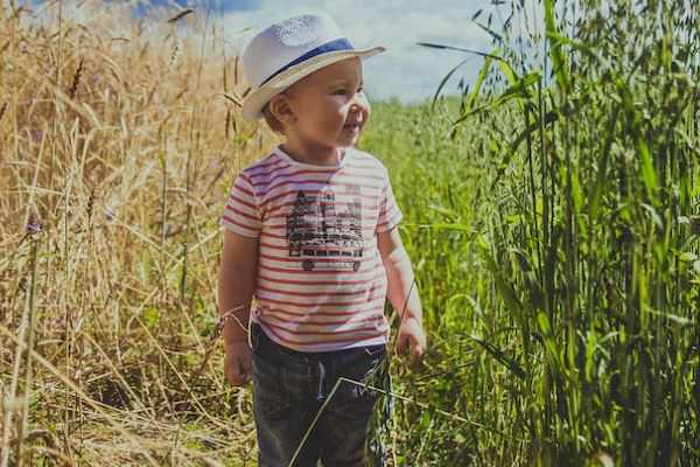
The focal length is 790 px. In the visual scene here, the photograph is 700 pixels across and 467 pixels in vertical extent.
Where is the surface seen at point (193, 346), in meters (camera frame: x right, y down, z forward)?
(-0.55, 0.40, 2.77)

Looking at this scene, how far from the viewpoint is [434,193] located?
364 centimetres

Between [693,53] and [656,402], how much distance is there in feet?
1.80

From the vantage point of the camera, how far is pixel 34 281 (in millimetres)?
1022

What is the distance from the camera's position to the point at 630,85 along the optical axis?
1.19 m

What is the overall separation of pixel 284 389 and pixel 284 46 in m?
0.77

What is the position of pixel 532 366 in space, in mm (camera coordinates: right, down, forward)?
(330, 240, 1421)

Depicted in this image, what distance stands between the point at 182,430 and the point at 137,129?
1.66 m

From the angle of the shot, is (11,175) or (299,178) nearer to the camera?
(299,178)

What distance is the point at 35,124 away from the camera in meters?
4.23

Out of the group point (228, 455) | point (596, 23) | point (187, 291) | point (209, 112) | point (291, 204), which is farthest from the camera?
point (209, 112)

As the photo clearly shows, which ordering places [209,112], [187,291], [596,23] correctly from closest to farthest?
[596,23]
[187,291]
[209,112]

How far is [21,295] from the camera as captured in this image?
2.66m

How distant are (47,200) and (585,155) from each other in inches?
114

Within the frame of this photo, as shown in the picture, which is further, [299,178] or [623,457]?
[299,178]

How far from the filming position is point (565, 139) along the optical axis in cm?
116

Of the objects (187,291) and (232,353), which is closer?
(232,353)

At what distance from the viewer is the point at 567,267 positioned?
115cm

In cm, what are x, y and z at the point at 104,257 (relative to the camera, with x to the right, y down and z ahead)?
(-88, 9, 280)

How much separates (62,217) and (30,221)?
0.89 ft

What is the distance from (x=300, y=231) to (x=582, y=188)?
0.75 m

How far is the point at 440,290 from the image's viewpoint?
9.96 feet

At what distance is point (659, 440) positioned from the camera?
119 centimetres
